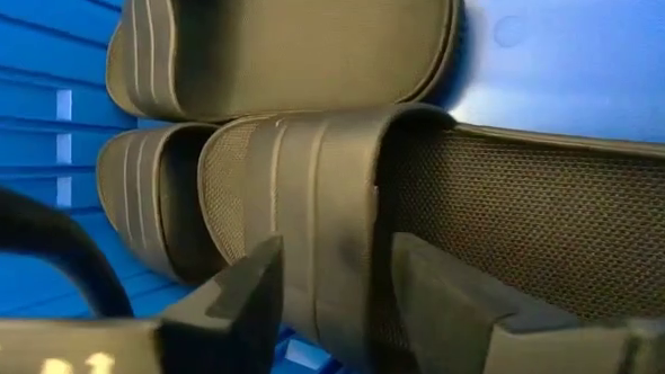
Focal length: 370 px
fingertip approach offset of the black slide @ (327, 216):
10 mm.
